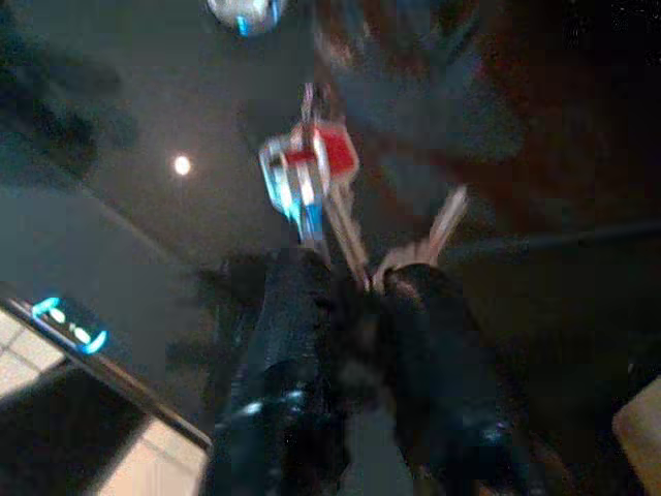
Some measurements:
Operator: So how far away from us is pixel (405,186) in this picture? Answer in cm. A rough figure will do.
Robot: around 12 centimetres
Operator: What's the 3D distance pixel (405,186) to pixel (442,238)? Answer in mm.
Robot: around 18 millimetres
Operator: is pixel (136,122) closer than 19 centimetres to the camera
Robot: yep
